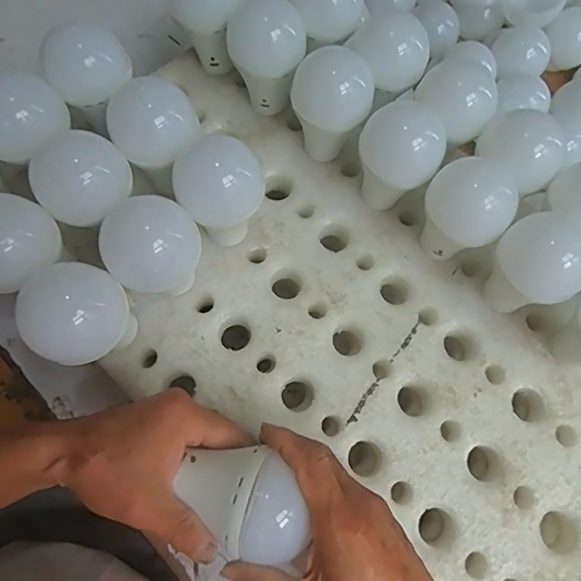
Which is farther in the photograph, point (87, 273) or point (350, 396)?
point (350, 396)

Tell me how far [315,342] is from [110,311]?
157 millimetres

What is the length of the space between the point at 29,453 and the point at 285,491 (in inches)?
5.92

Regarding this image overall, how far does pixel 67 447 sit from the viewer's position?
283 millimetres

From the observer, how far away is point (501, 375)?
0.391 m

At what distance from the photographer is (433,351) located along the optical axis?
39.4 centimetres

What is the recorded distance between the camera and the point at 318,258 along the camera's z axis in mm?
416

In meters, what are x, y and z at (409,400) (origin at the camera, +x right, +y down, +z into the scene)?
(0.103, 0.095, 0.414)

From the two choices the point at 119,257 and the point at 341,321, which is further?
the point at 341,321

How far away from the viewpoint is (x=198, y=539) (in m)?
0.281

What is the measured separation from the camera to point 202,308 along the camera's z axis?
397mm

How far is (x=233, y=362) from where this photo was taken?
1.252ft

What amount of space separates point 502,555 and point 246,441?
8.14 inches

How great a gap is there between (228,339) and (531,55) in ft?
1.553

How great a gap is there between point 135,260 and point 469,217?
24.2 cm

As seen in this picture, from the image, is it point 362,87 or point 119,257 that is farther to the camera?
point 362,87

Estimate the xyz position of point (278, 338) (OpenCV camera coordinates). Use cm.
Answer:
(-1.0, 3.9, 38.8)

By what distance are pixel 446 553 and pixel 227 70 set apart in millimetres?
460

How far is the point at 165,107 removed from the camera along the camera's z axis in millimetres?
358

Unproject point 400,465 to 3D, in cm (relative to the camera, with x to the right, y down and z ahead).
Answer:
(8.3, 13.2, 36.4)

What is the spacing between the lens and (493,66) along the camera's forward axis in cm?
54.7
